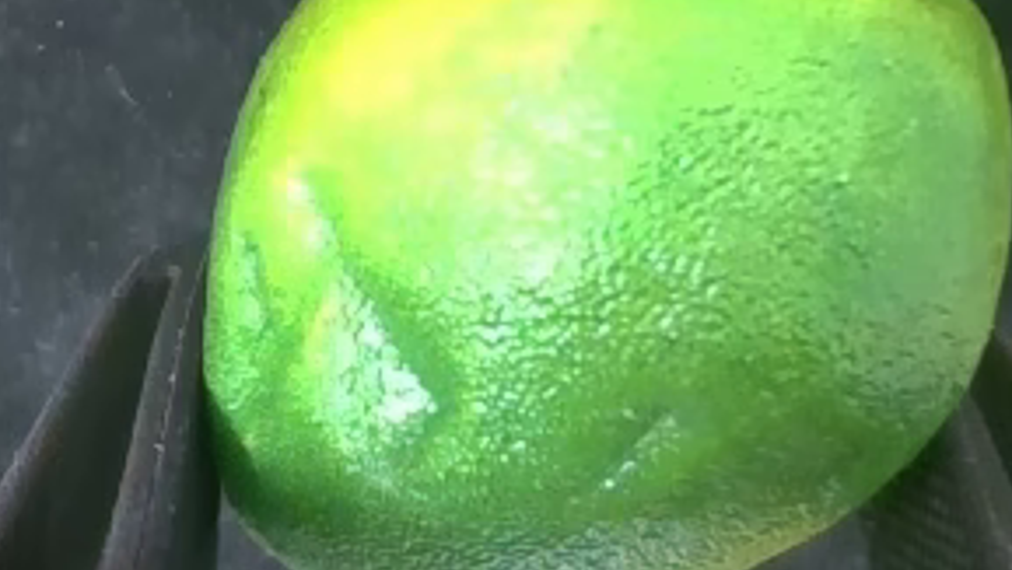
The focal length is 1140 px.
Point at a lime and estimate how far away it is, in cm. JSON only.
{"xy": [604, 215], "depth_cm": 8.0}
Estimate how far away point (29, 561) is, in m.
0.093
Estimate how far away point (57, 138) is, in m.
0.131
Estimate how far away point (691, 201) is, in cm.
8.0
